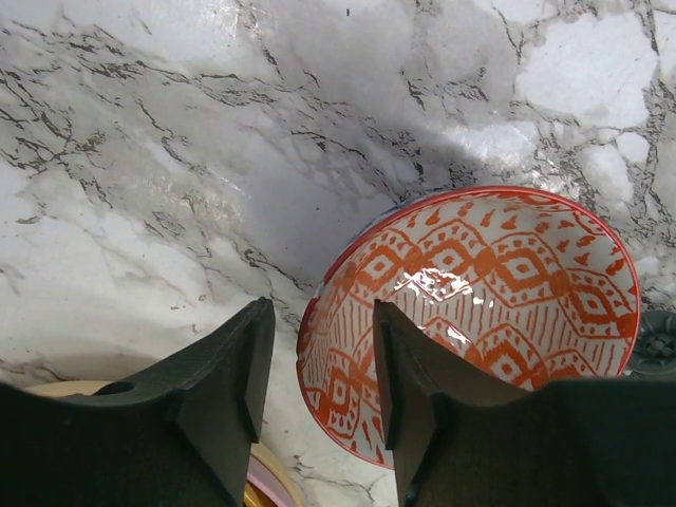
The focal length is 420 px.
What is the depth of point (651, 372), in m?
0.173
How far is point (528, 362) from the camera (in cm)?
17.8
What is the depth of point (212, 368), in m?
0.084
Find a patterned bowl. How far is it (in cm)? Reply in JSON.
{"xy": [512, 277], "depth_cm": 17.5}
